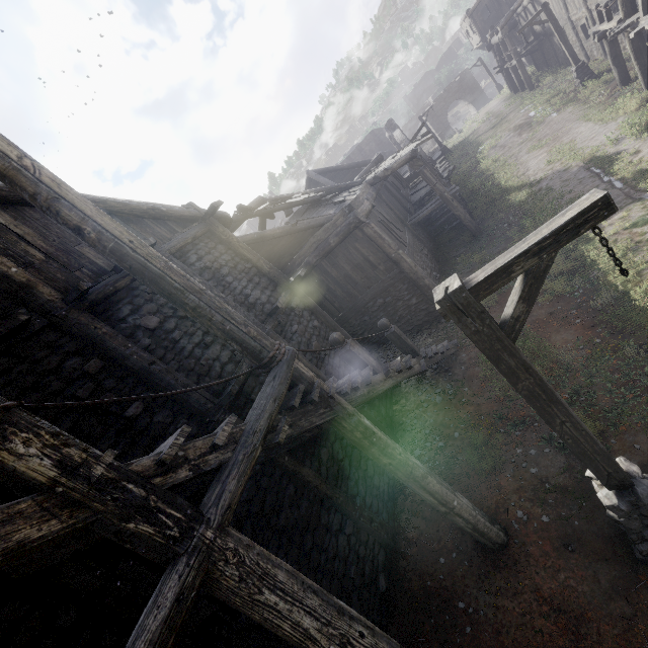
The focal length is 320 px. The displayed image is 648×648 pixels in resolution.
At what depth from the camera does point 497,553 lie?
560 centimetres

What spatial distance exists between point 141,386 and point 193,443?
281cm

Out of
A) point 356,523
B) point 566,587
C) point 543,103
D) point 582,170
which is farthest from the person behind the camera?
point 543,103

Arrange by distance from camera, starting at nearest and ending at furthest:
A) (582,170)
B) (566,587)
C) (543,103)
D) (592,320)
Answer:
(566,587) → (592,320) → (582,170) → (543,103)

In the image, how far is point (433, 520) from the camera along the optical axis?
672 centimetres

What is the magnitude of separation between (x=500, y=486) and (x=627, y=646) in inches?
101

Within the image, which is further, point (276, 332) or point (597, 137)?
point (597, 137)

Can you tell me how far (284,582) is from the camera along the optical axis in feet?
9.01

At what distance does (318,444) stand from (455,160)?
3030 cm

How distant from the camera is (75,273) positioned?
554 centimetres

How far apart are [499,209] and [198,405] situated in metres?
15.8

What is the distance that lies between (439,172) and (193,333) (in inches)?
753

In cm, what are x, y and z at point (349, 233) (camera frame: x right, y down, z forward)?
(92, -323, 1153)

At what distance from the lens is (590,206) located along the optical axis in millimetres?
2588

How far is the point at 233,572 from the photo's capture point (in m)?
2.57

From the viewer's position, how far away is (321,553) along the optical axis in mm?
5695

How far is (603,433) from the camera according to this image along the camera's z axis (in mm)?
5773

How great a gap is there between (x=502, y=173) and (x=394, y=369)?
16721 millimetres

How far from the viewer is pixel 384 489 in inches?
299

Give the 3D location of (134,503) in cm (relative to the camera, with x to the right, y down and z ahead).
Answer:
(-139, 132, 238)

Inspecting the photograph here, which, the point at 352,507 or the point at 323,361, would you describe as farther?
the point at 323,361

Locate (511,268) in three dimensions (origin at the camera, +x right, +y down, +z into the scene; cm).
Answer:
(168, -49, 290)

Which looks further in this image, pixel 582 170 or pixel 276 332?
pixel 582 170
